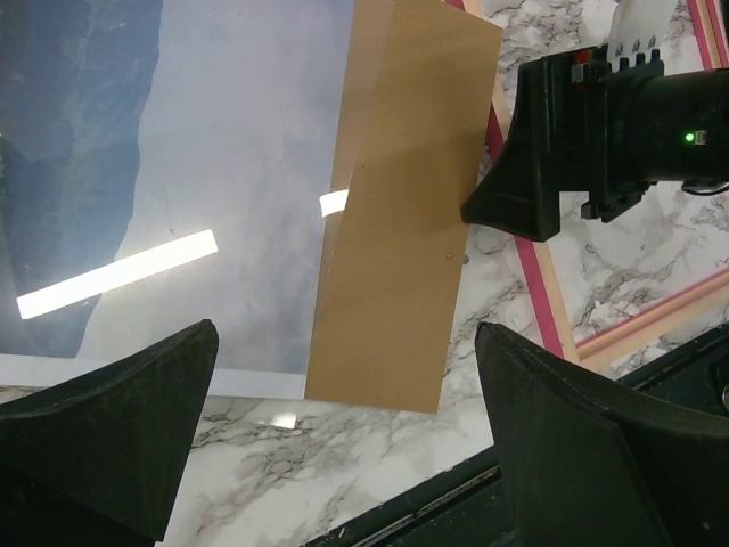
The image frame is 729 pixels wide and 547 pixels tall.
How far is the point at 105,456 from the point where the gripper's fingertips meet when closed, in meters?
0.080

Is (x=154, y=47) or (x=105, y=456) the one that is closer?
(x=105, y=456)

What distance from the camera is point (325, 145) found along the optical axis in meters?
0.310

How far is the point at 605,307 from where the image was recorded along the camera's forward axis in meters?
0.406

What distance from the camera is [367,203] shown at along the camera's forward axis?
1.044ft

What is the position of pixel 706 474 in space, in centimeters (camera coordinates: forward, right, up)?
(5.2, 4.0, -2.3)

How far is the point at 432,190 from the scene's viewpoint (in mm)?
337

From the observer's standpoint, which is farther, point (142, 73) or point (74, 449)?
point (142, 73)

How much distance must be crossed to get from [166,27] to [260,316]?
18.9cm

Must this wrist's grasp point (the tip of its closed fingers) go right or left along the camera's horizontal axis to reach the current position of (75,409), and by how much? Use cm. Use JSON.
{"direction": "left", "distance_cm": 4.5}

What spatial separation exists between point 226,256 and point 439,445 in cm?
20.6

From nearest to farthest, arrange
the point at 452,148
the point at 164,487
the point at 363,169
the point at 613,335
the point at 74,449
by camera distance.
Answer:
the point at 74,449 → the point at 164,487 → the point at 363,169 → the point at 452,148 → the point at 613,335

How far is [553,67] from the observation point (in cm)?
22.6

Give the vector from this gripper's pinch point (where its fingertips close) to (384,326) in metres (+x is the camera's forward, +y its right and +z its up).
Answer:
(0.169, 0.018, -0.015)

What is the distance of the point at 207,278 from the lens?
276 mm

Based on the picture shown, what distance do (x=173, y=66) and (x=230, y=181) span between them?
0.257ft

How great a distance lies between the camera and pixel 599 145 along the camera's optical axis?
0.241 meters

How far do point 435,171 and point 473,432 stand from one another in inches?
8.01

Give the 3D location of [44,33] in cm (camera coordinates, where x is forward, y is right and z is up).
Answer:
(25.1, -18.3, 13.9)

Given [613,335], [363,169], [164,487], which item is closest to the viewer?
[164,487]

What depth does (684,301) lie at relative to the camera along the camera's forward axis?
0.445 m

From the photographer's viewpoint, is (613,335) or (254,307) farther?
(613,335)

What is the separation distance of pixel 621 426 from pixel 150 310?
258 mm

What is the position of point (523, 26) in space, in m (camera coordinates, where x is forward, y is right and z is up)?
(0.388, 0.137, 0.222)

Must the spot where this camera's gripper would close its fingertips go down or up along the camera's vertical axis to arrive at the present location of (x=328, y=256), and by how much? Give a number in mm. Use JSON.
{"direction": "up", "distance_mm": 34}

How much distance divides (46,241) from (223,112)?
128mm

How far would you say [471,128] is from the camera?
1.145 feet
